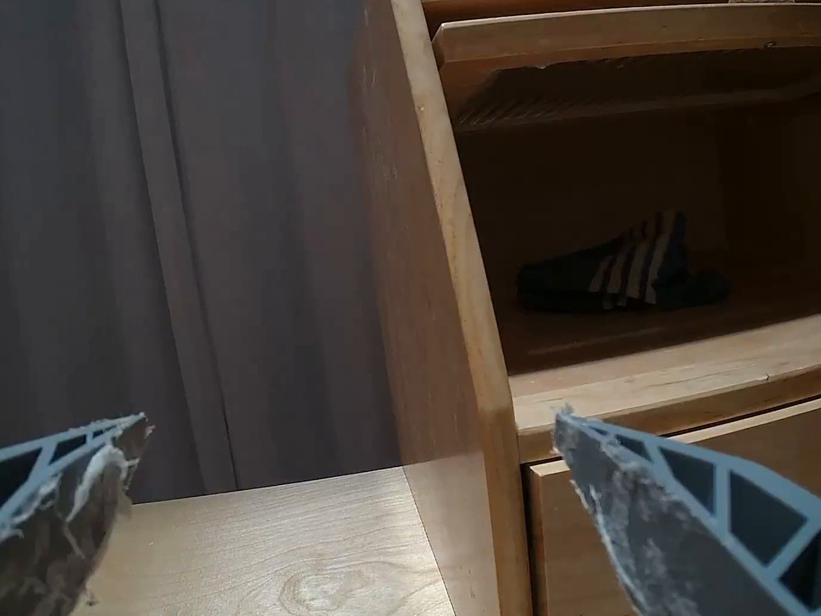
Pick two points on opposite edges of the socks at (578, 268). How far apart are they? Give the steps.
Actual size ~ 11.9 cm
Endpoints: (517, 274), (688, 258)
Apparent size = sqrt((688 - 517)**2 + (274 - 258)**2) = 172 px
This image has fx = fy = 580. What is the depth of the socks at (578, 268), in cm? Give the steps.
Distance = focal length * actual size / apparent size = 580 * 11.9 / 172 = 40.1 cm
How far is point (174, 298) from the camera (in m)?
1.018
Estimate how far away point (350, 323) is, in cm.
105.2
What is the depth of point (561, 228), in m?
0.587
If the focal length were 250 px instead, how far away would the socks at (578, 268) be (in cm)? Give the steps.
Distance = focal length * actual size / apparent size = 250 * 11.9 / 172 = 17.3 cm
